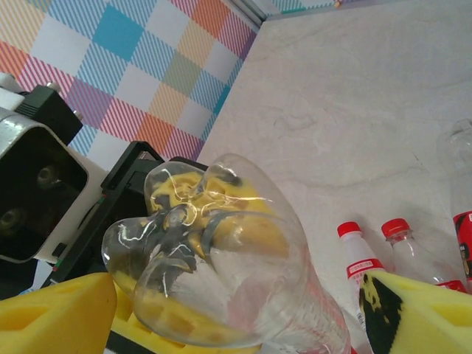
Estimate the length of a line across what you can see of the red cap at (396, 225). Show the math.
Physical span ≈ 2.9 cm
Edge pixels: (382, 231), (406, 222)
Span in the image = sqrt((406 - 382)^2 + (231 - 222)^2) = 26 px
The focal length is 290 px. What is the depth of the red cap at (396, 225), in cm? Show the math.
Depth = focal length * physical span / span in the image = 290 * 2.9 / 26 = 32.3 cm
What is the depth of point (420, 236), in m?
0.362
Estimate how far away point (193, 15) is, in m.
0.726
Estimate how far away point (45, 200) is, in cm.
10.9
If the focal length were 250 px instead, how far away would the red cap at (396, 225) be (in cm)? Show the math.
Depth = focal length * physical span / span in the image = 250 * 2.9 / 26 = 27.9 cm
